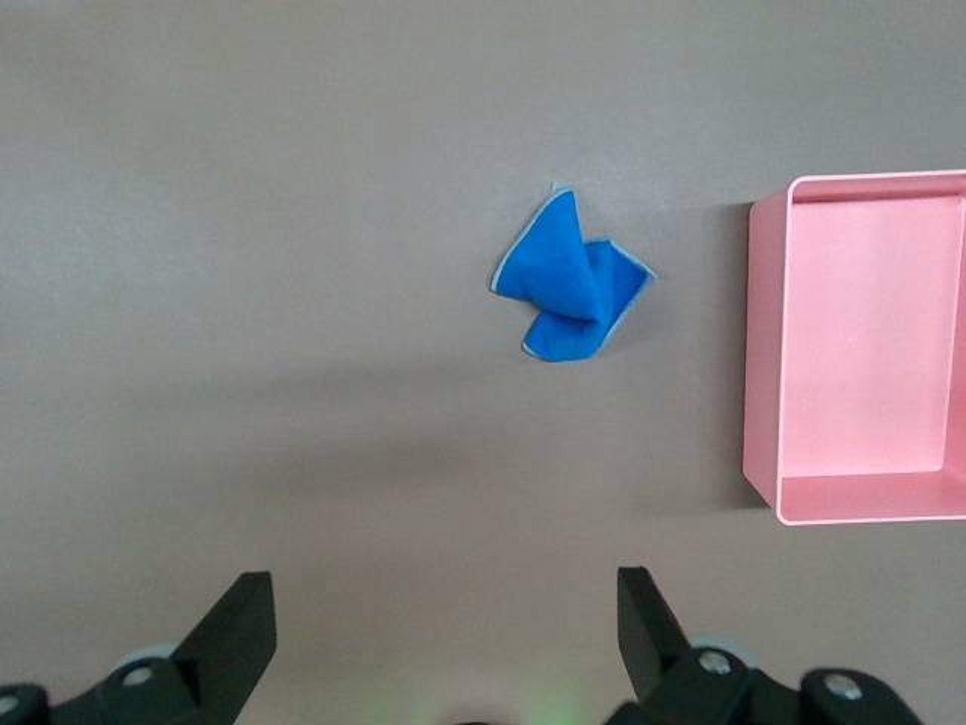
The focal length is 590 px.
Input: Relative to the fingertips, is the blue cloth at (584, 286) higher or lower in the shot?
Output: higher
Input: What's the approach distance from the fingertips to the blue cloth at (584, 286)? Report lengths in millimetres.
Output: 391 millimetres
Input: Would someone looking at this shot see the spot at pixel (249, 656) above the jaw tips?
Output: no
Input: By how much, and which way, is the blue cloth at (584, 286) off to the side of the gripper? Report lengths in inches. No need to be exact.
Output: 4 inches right
